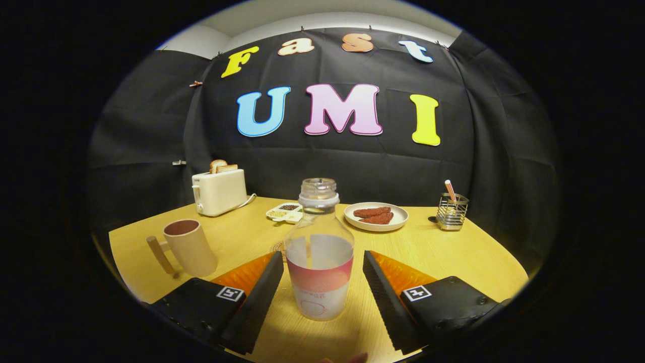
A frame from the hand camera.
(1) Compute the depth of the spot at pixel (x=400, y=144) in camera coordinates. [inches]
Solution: 26.1 inches.
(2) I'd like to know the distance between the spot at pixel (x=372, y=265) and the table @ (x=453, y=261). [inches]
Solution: 11.3 inches.
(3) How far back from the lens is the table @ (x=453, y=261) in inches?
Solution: 9.4 inches.
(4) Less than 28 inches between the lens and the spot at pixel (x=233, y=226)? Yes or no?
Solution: Yes.
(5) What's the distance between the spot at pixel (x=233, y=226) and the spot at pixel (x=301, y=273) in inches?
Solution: 16.0 inches.
